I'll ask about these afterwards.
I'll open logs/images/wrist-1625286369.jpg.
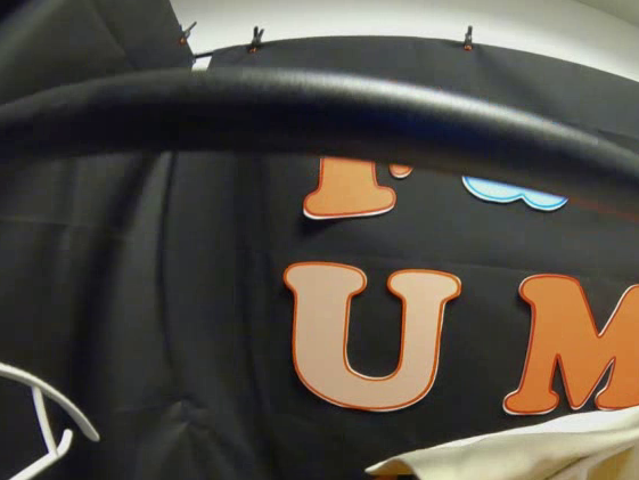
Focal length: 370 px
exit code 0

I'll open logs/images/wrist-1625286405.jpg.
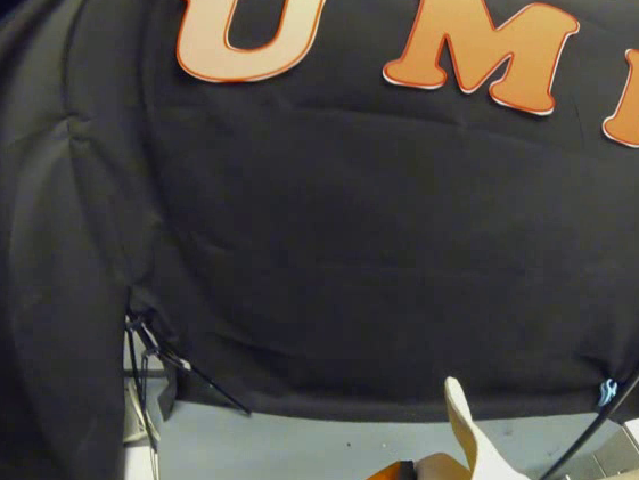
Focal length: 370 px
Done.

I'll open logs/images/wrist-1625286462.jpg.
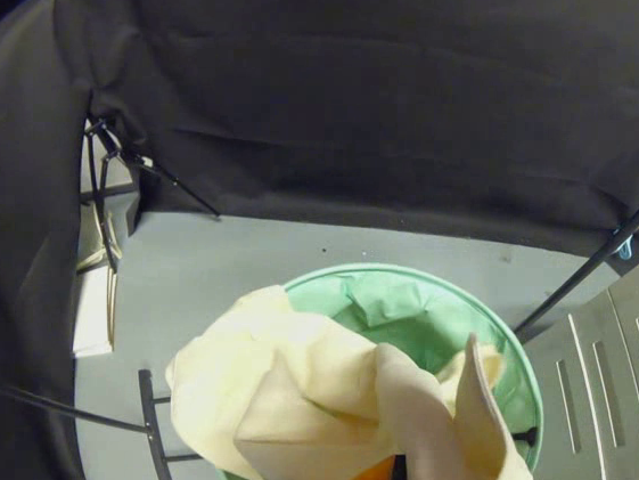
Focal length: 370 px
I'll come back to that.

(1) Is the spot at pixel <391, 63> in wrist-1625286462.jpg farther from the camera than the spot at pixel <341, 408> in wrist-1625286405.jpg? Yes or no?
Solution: No
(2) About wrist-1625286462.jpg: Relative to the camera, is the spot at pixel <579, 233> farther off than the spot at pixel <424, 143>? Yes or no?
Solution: Yes
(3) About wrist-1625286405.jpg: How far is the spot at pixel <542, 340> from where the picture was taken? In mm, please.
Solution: Approx. 882 millimetres
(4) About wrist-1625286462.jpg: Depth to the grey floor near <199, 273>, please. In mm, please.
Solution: Approx. 941 millimetres
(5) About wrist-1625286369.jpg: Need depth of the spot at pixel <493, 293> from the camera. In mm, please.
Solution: Approx. 573 millimetres
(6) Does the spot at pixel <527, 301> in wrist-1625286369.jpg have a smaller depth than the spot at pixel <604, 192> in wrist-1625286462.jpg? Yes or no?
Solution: Yes
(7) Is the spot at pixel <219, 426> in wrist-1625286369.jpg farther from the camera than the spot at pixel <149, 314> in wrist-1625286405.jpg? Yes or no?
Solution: No
